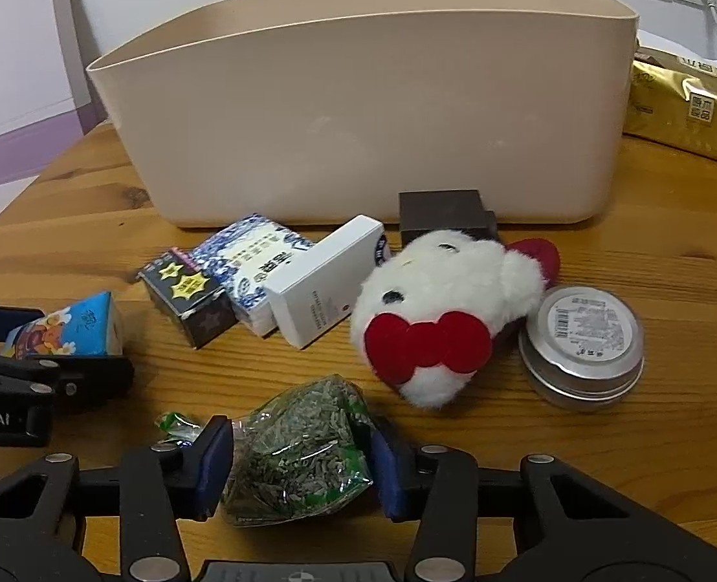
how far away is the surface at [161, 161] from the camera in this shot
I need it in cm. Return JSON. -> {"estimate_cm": 24.5}
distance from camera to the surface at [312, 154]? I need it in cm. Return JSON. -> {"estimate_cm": 22.7}
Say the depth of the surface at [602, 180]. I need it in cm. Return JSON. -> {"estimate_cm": 22.4}
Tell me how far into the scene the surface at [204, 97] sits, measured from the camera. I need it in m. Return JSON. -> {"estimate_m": 0.209}
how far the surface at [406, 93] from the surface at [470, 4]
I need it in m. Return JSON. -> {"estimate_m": 0.205}
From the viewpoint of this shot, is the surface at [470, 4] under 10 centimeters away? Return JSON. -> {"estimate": false}
